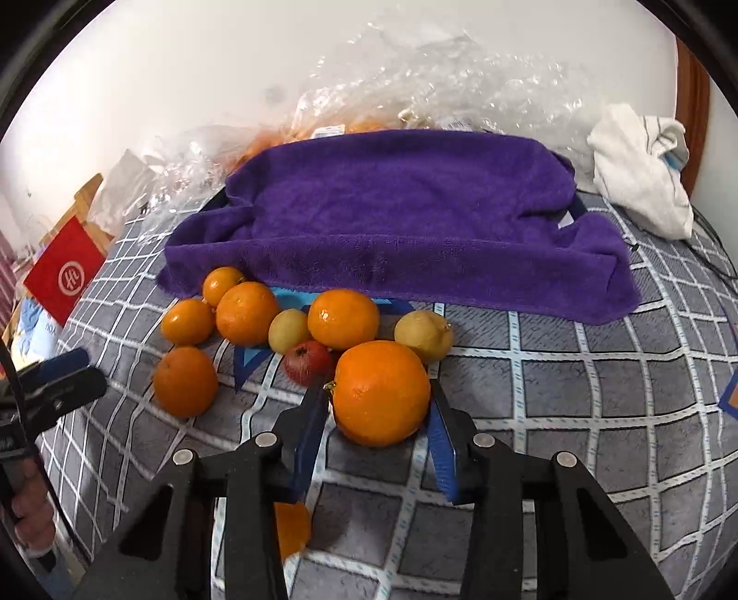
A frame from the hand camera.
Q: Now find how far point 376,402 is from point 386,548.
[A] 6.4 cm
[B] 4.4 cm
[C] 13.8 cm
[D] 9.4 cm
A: [A] 6.4 cm
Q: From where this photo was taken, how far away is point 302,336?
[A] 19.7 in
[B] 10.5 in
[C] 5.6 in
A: [C] 5.6 in
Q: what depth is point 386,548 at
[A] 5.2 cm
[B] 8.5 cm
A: [B] 8.5 cm
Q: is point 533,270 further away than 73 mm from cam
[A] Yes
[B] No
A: [A] Yes
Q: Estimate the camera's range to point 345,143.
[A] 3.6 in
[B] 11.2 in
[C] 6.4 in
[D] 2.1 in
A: [B] 11.2 in
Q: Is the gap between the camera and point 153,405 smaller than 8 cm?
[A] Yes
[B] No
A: [B] No
